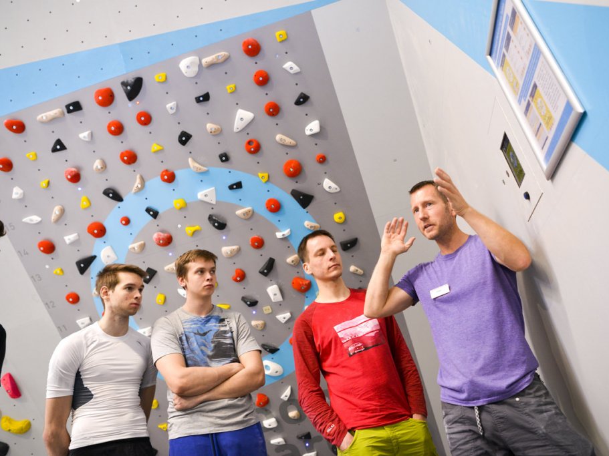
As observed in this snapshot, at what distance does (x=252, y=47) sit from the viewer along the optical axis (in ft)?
10.8

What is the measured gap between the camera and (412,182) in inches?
131

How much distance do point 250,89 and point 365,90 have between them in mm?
699

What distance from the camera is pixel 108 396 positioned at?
229 centimetres

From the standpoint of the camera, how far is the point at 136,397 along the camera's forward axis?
2.36m

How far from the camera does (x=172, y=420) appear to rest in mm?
2288

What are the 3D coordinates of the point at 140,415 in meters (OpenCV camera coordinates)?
(-0.70, 0.80, 2.33)

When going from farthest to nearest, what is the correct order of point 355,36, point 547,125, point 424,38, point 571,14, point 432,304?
point 355,36 → point 424,38 → point 432,304 → point 547,125 → point 571,14

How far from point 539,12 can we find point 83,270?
3.05 m

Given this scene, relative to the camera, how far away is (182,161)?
3.41 m

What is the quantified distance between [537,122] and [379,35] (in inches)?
80.1

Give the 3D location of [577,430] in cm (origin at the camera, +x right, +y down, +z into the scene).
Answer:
(83, 62, 168)

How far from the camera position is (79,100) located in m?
3.44

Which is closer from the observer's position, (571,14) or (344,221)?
(571,14)

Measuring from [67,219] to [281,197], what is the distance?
1.38 meters

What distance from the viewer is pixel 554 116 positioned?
136 cm

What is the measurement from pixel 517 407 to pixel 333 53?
2.31 m

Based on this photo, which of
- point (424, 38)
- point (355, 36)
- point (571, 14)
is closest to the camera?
point (571, 14)

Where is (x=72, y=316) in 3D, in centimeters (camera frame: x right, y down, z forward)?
(-150, 57, 351)

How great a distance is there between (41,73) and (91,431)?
2353 mm

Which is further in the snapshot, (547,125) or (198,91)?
(198,91)

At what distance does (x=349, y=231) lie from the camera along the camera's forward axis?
3354 millimetres

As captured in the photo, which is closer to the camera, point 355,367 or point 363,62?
point 355,367
